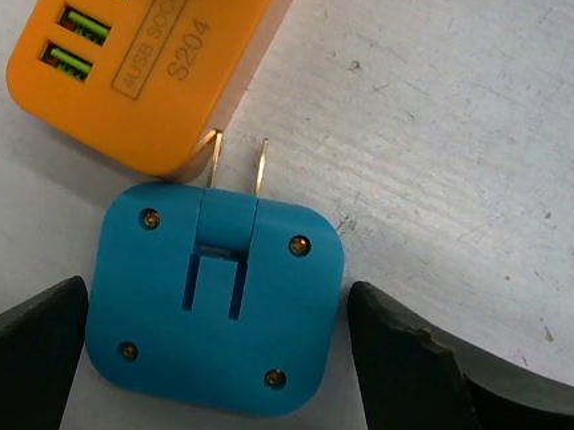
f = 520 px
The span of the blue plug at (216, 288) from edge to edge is 6.4 centimeters.
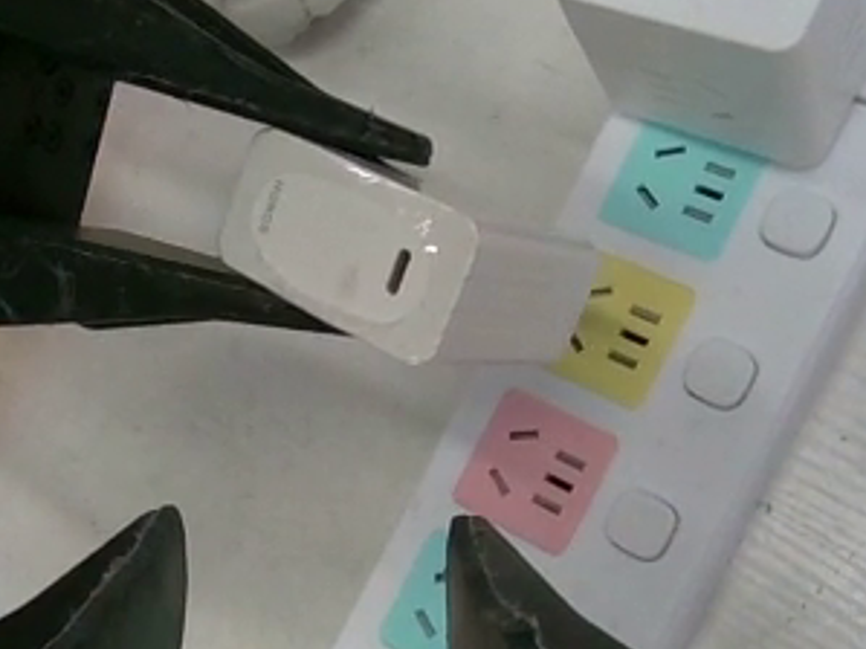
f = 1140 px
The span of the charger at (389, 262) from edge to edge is 2.9 centimeters.
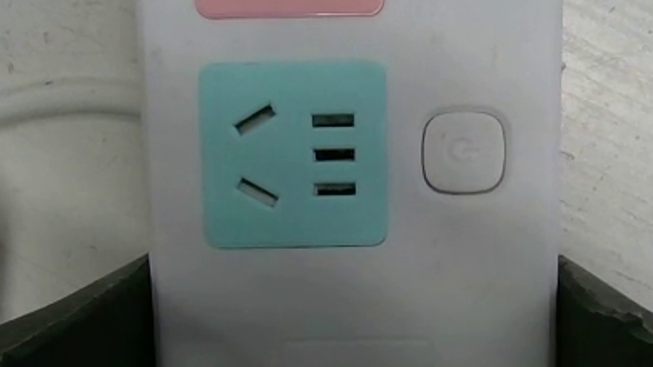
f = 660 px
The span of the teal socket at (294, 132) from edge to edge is 3.4 centimeters.
